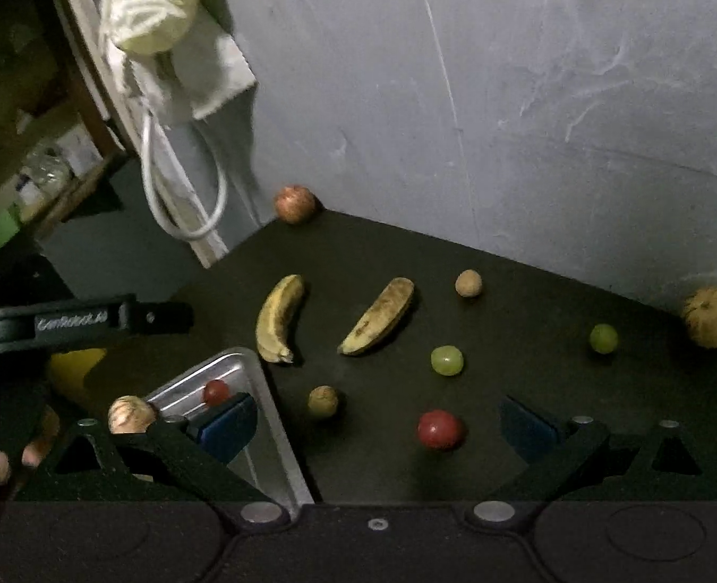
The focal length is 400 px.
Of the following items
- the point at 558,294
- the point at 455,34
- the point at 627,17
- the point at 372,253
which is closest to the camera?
the point at 627,17

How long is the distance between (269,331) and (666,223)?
387mm

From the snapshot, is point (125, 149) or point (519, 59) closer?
point (519, 59)

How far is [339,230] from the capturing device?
0.57m

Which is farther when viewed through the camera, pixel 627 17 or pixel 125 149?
pixel 125 149

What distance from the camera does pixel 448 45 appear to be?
0.30 m

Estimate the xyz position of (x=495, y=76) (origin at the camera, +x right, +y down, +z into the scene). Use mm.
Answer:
(115, -186, 291)

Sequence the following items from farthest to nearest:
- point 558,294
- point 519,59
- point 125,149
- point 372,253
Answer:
point 125,149, point 372,253, point 558,294, point 519,59

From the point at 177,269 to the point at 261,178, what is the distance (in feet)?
2.11

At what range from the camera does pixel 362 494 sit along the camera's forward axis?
0.27 meters

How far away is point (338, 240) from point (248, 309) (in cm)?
15.7

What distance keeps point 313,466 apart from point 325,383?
85mm

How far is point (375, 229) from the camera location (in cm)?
54.5

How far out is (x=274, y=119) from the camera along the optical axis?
1.890ft

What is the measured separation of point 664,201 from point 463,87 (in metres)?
0.20

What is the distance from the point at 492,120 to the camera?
1.066 feet

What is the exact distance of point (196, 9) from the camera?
455 mm

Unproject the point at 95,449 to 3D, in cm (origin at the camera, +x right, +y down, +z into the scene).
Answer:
(-5.9, 3.4, 6.9)

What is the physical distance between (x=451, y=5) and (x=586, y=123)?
15.1 centimetres

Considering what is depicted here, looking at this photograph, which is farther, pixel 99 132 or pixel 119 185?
pixel 99 132

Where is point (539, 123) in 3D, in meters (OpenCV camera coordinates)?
(0.152, -0.145, 0.291)

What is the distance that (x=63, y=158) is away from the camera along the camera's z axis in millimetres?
1484

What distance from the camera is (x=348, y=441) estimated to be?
0.31m
